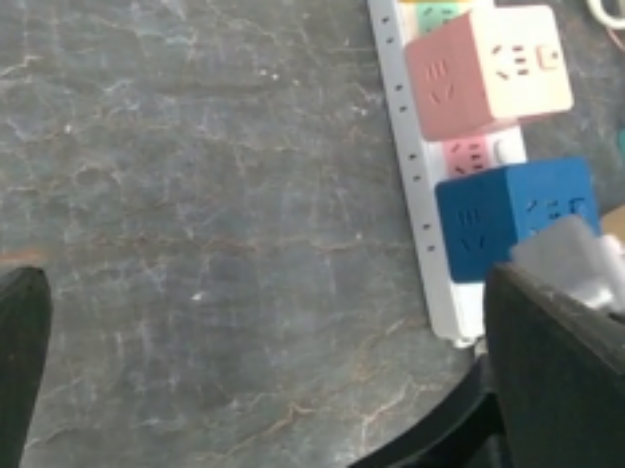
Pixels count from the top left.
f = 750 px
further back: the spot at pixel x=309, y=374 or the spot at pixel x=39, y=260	spot at pixel x=309, y=374
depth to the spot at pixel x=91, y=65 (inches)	14.6
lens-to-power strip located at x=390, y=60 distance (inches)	17.5
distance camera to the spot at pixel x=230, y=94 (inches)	16.1
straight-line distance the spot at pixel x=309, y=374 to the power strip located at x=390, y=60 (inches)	7.4
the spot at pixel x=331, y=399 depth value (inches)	16.6
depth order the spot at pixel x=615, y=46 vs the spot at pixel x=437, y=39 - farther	spot at pixel x=615, y=46
